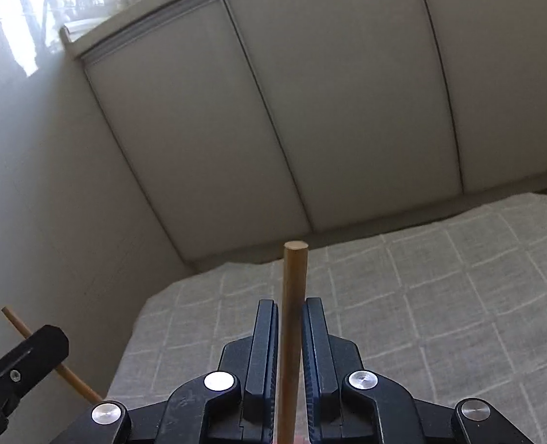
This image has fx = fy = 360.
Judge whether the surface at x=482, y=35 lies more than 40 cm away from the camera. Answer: Yep.
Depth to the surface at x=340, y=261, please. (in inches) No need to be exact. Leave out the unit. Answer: 16
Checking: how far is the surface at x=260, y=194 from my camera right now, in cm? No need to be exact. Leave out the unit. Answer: 86
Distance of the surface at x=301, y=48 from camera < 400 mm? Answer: Nope.
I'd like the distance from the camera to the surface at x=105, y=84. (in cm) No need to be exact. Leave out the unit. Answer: 75
